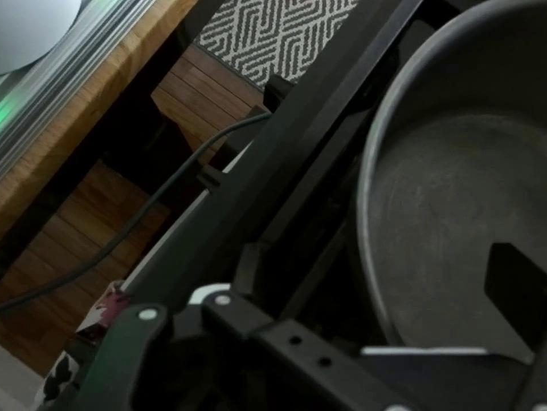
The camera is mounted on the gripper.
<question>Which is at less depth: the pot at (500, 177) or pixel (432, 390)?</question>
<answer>pixel (432, 390)</answer>
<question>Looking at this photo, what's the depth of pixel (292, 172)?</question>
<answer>25.5 cm</answer>
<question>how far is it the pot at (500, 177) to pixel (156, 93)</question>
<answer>118.4 cm</answer>
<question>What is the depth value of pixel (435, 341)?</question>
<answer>23.2 cm</answer>
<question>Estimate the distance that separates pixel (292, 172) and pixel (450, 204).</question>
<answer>9.8 cm</answer>
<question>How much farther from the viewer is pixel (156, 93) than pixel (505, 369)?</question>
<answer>119.3 cm</answer>
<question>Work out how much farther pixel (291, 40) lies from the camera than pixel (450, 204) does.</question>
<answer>105.2 cm</answer>
